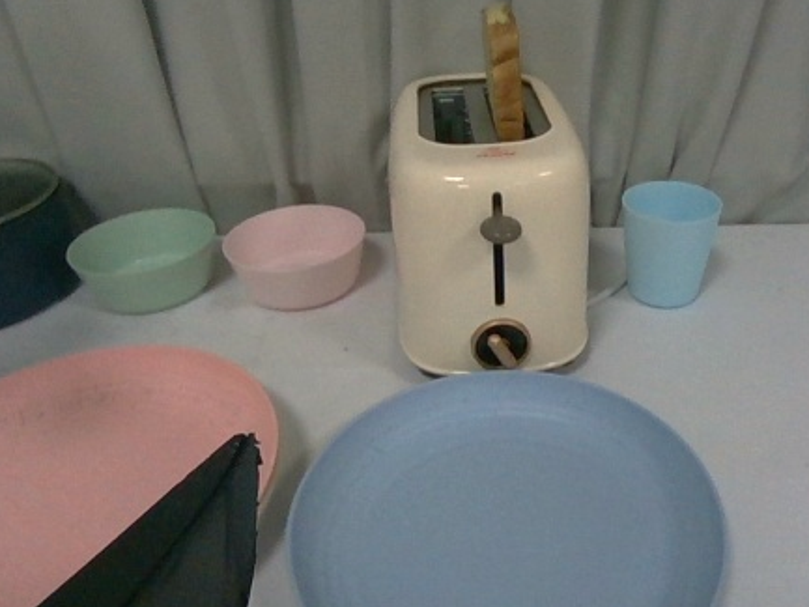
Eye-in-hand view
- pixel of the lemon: Not found
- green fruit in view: No
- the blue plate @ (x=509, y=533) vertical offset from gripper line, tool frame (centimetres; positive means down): 25.0
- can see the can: No
